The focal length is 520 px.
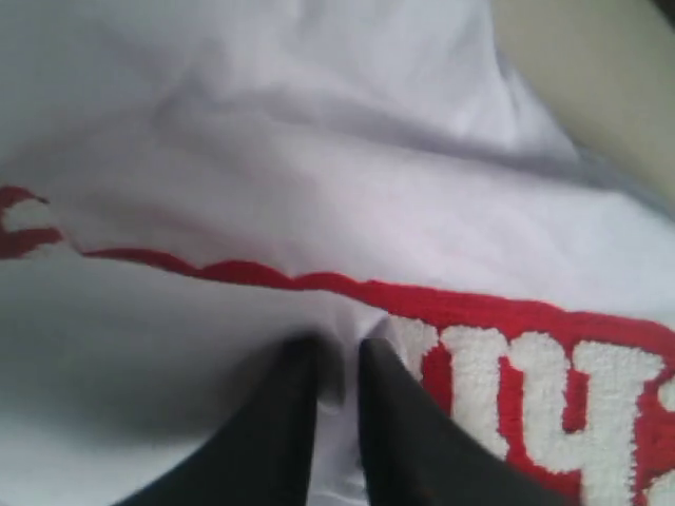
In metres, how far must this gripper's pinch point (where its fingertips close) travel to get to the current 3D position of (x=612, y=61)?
0.194

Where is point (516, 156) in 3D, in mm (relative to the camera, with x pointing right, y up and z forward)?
(64, 27, 186)

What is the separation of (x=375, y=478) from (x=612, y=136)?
0.185 metres

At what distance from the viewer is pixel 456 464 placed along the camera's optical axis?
0.070m

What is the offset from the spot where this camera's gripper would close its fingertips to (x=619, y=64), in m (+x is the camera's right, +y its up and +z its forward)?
(0.122, 0.107, 0.109)

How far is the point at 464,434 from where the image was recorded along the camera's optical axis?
0.079 m

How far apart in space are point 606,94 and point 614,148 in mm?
25

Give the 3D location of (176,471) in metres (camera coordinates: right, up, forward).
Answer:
(-0.020, -0.031, 0.067)

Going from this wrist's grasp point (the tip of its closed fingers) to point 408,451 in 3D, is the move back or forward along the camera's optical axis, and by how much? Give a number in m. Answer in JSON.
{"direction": "back", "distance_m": 0.047}

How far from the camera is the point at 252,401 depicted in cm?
8.8

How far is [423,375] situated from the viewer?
0.162 meters

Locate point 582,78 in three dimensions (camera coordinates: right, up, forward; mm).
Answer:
(106, 66, 224)

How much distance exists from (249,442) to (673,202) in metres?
0.209

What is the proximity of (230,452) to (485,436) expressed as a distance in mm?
116

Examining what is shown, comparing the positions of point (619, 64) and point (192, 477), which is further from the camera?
point (619, 64)

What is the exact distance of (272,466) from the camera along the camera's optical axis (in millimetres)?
69

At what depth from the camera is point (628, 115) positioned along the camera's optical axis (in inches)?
8.77

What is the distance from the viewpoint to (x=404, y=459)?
7.1 cm

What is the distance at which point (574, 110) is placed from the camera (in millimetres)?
219

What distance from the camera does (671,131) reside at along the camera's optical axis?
8.82 inches

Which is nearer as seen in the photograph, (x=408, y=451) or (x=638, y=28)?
(x=408, y=451)

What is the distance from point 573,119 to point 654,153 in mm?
37
